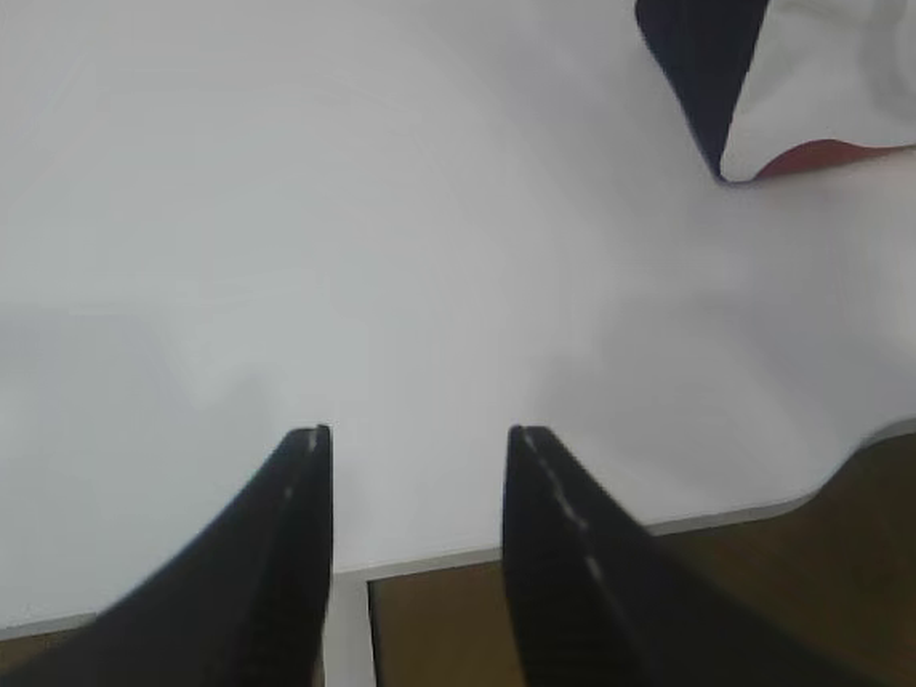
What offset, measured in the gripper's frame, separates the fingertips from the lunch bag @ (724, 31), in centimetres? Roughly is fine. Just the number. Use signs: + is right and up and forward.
(+14, +5, +28)
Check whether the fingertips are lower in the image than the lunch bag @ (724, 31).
yes
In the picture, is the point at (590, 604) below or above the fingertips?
below
